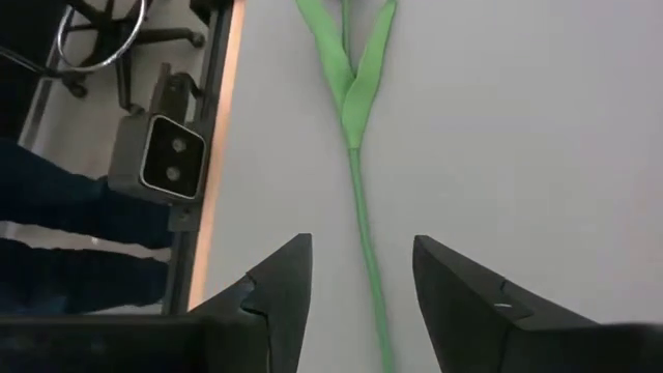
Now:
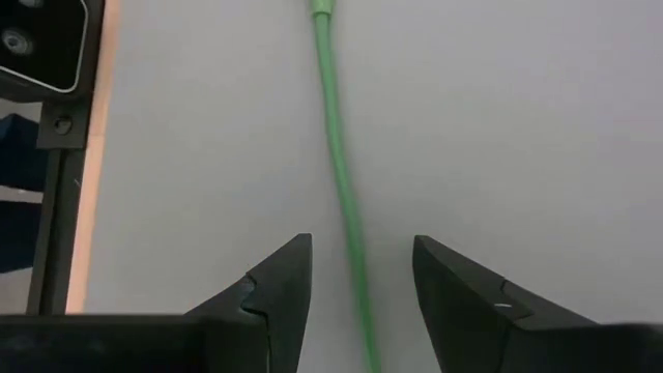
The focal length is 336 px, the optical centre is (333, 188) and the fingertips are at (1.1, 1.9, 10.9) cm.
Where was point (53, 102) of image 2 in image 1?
[180, 202]
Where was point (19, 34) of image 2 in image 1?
[174, 168]
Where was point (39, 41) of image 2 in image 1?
[182, 170]
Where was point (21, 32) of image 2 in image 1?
[175, 167]
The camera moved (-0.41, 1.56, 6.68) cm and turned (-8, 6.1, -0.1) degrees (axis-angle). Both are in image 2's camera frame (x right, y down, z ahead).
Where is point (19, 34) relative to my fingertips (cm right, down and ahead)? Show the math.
Same point in image 1: (174, 168)
Lens distortion: small
Corrected for the turn = (174, 168) rotated by (8, -6.1, 0.1) degrees = (124, 117)
Shift in x = 124 - 19 = 105 px
Pixels from centre = 124 - 333 = -209 px
Depth = (focal length · move right - pixels from centre · move ahead) / shift = (336 · (-0.41) - (-209) · 6.68) / 105 = (-137.76 - (-1396.12)) / 105 = 1258.36 / 105 = 12.0 cm
Right of the camera = (x - centre x) · depth / focal length = (19 - 333) · 12.0 / 336 = -11.2 cm
Down from the camera = (y - centre y) · depth / focal length = (34 - 188) · 12.0 / 336 = -5.5 cm
Offset = (right, down, depth) - fingertips = (-11.2, -5.5, 12.0) - (1.1, 1.9, 10.9) = (-12.3, -7.4, 1.1) cm
Is that point where the fingertips would close? no
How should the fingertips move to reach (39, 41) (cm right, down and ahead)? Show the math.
Same point in image 1: (182, 170)
Lens distortion: small
Corrected for the turn = (182, 170) rotated by (8, -6.1, 0.1) degrees = (133, 120)
Shift in x = 133 - 39 = 94 px
Pixels from centre = 133 - 333 = -200 px
Depth = (focal length · move right - pixels from centre · move ahead) / shift = (336 · (-0.41) - (-200) · 6.68) / 94 = (-137.76 - (-1336)) / 94 = 1198.24 / 94 = 12.7 cm
Right of the camera = (x - centre x) · depth / focal length = (39 - 333) · 12.7 / 336 = -11.1 cm
Down from the camera = (y - centre y) · depth / focal length = (41 - 188) · 12.7 / 336 = -5.6 cm
Offset = (right, down, depth) - fingertips = (-11.1, -5.6, 12.7) - (1.1, 1.9, 10.9) = (-12.2, -7.5, 1.8) cm
Is that point where the fingertips would close? no
